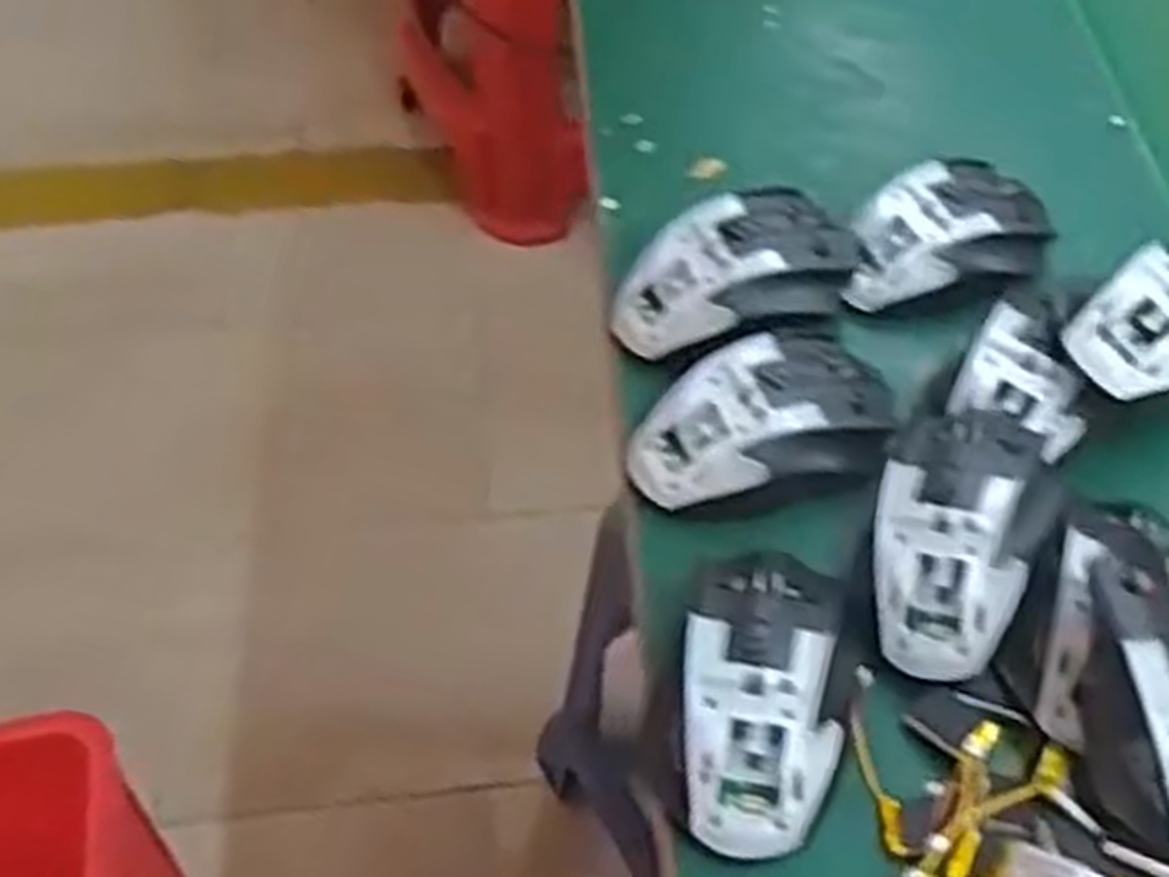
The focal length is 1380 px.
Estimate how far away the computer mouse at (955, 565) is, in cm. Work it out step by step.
Edges: (1005, 416), (900, 677)
Physical size ≈ 11.1 cm
Apparent size = √((1005 - 900)² + (677 - 416)²) = 281 px
Distance from the camera = focal length × physical size / apparent size = 1380 × 11.1 / 281 = 54.5 cm
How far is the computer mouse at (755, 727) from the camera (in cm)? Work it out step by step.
Edges: (771, 555), (761, 864)
Physical size ≈ 11.3 cm
Apparent size = √((771 - 761)² + (864 - 555)²) = 309 px
Distance from the camera = focal length × physical size / apparent size = 1380 × 11.3 / 309 = 50.5 cm
